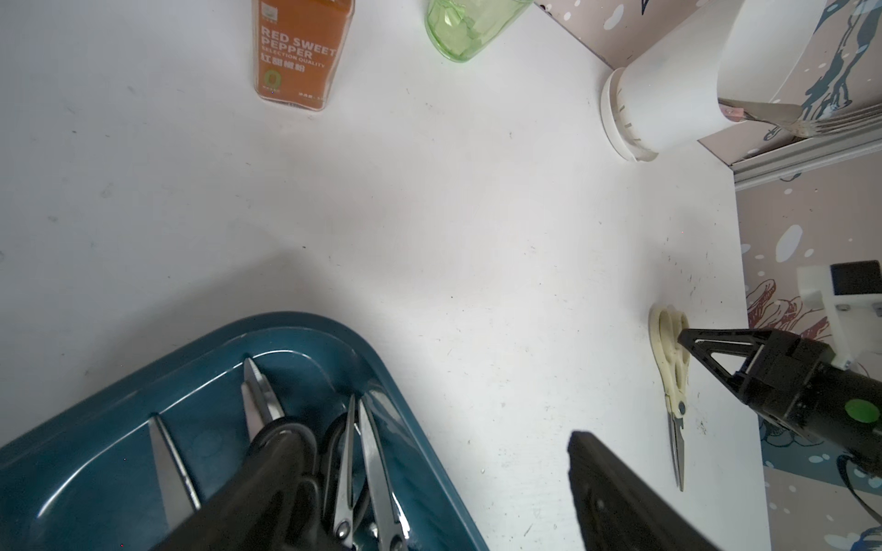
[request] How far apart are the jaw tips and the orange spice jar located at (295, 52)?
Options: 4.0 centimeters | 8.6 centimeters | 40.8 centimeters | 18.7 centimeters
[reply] 18.7 centimeters
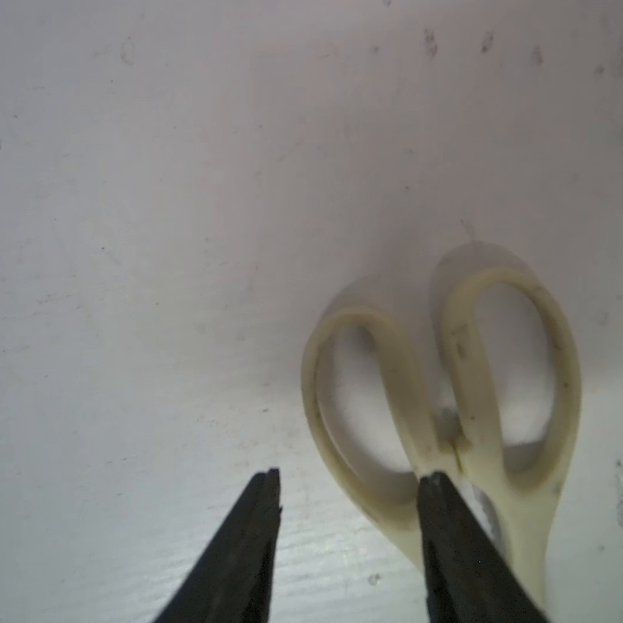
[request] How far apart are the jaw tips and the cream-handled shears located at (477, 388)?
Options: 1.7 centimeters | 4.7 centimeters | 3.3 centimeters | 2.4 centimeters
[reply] 4.7 centimeters
